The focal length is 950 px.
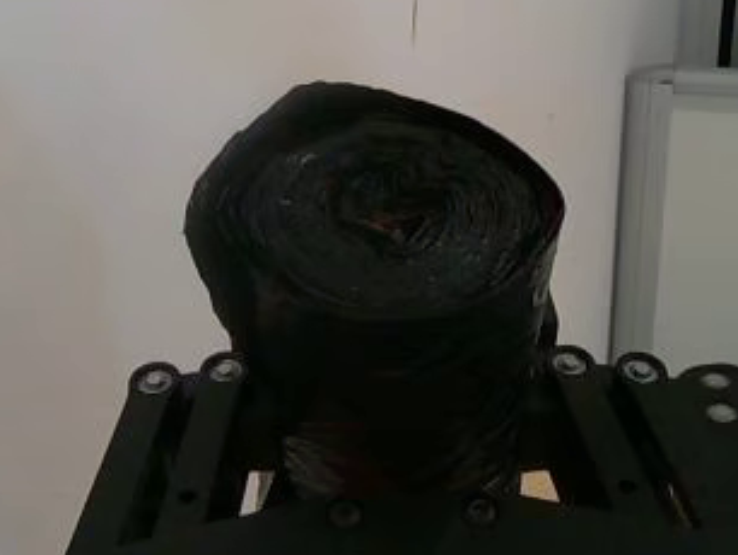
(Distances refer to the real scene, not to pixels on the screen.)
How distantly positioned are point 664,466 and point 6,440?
145mm

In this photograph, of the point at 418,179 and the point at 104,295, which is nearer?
the point at 418,179

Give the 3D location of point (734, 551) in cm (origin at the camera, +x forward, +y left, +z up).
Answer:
(11.6, -4.4, -3.2)

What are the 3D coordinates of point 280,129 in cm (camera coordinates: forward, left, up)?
(14.6, 1.4, 2.3)

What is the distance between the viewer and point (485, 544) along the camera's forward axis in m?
0.120

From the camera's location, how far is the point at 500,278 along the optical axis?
133mm

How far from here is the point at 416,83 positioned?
0.393 meters

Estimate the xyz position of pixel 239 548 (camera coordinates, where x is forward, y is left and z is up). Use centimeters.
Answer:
(12.1, 1.6, -3.3)

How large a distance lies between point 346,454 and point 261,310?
1.05 inches

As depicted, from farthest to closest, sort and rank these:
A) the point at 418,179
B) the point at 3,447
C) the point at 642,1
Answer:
the point at 642,1 > the point at 3,447 > the point at 418,179

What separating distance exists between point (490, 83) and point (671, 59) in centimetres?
61.6

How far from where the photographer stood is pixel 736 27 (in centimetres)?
104.9

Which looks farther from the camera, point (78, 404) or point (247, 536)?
point (78, 404)

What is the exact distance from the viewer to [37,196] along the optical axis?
0.697 ft

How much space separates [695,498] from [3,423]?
150 mm

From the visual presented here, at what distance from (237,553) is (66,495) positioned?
0.134 m

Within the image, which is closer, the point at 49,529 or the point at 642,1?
the point at 49,529

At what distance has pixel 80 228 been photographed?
0.228m

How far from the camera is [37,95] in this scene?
0.677ft

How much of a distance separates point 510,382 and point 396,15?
0.249 metres

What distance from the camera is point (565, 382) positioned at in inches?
6.15

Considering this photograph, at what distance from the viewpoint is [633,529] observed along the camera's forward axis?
0.120m

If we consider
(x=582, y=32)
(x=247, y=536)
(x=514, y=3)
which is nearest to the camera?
(x=247, y=536)
